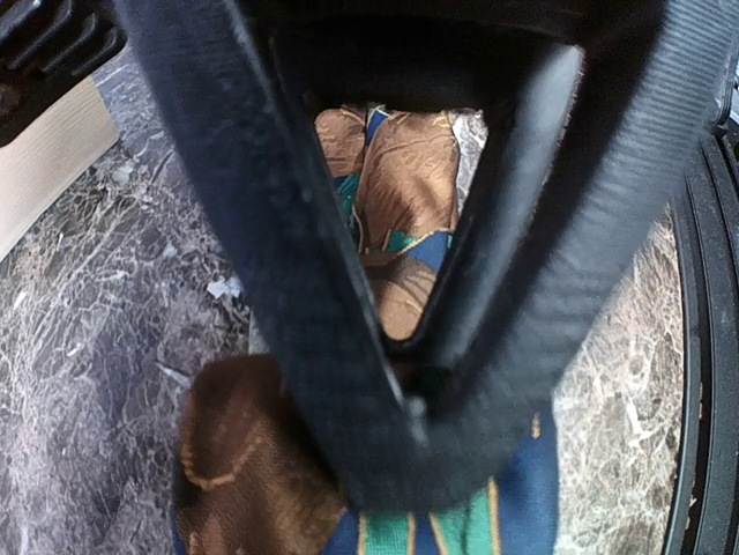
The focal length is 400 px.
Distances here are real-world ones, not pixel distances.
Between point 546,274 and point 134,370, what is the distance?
12.1 cm

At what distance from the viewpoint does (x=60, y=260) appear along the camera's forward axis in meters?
0.125

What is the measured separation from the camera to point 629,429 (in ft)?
0.350

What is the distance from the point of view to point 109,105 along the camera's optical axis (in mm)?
167

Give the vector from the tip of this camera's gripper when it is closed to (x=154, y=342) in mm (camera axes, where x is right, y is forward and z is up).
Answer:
(-68, 22, 34)

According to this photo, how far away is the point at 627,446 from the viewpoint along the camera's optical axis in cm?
10.4

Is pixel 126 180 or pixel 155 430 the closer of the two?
pixel 155 430

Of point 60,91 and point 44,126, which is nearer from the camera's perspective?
point 60,91

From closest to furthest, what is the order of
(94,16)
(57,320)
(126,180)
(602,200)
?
(602,200), (94,16), (57,320), (126,180)

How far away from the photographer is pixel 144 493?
0.305 feet

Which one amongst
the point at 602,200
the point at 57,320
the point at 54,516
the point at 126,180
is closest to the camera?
the point at 602,200

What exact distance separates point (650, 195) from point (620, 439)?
11.8 centimetres

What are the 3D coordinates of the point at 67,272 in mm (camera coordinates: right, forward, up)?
(-112, 123, 2)

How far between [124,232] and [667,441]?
0.709 feet

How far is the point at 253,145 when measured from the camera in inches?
1.06

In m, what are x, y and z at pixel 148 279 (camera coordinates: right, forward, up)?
(-0.073, 0.124, 0.000)

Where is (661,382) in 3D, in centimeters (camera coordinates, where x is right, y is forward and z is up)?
(11.2, 11.5, -3.8)

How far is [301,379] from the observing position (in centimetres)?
3.5

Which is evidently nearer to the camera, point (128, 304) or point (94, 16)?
point (94, 16)

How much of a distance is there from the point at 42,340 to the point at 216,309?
71 millimetres

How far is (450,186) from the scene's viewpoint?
0.459 feet

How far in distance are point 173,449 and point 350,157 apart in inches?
4.64

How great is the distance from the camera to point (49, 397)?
102 millimetres

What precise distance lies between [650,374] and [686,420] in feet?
0.086

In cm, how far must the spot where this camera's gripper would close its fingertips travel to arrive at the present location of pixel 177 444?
5.7

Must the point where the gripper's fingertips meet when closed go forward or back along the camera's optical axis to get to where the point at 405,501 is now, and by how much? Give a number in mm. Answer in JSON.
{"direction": "back", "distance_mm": 51}

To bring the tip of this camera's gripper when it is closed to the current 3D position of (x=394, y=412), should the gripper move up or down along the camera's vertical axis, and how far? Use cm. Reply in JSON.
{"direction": "up", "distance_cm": 4.1}
